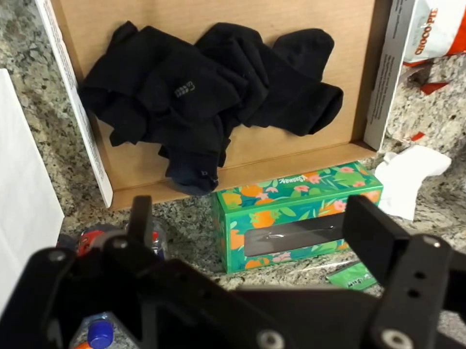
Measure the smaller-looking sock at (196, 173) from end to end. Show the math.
Physical size ≈ 6.6 cm
Endpoints: (167, 169), (217, 176)
Apparent size = √((217 - 167)² + (176 - 169)²) = 50 px
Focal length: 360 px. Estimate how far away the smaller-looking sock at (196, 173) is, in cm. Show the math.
Depth = focal length × physical size / apparent size = 360 × 6.6 / 50 = 47.5 cm
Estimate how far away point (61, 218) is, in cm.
52.2
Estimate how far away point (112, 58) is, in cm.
40.0
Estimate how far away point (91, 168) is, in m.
0.499
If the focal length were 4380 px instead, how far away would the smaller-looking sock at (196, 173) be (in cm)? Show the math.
Depth = focal length × physical size / apparent size = 4380 × 6.6 / 50 = 578.2 cm
